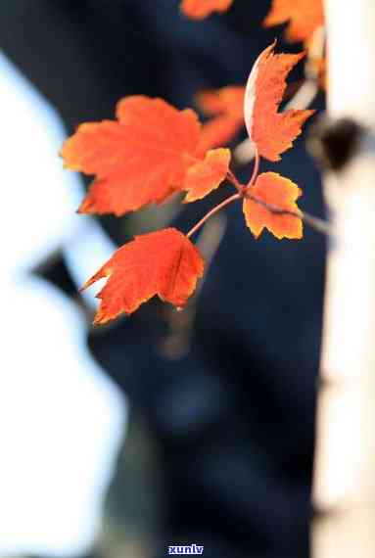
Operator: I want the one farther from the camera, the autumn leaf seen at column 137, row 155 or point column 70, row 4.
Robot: Point column 70, row 4
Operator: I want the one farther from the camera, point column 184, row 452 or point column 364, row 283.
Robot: Point column 184, row 452
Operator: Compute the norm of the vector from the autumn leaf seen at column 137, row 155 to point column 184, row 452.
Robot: 16.8 cm
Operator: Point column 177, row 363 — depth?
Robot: 46.4 cm
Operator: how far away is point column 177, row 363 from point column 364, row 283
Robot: 21.8 cm
